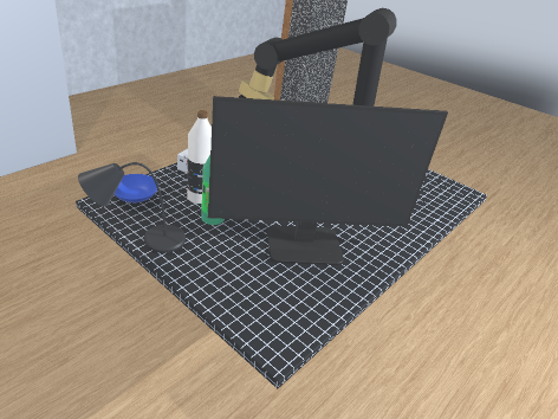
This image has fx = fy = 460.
The distance from the camera to the bowl at (136, 188) is 1.5m.
Relative to the camera, the spot at (394, 127) sits at a depth of 1.2m.
From the bottle at (198, 155) to the bowl at (136, 188) it is 0.3m.
Between the spot at (518, 332) and the monitor at (317, 168), the one lying at greater depth is the spot at (518, 332).
From the lens, the spot at (169, 401) is about 1.7m away.
The bottle at (198, 155) appears at a camera distance of 1.4m.
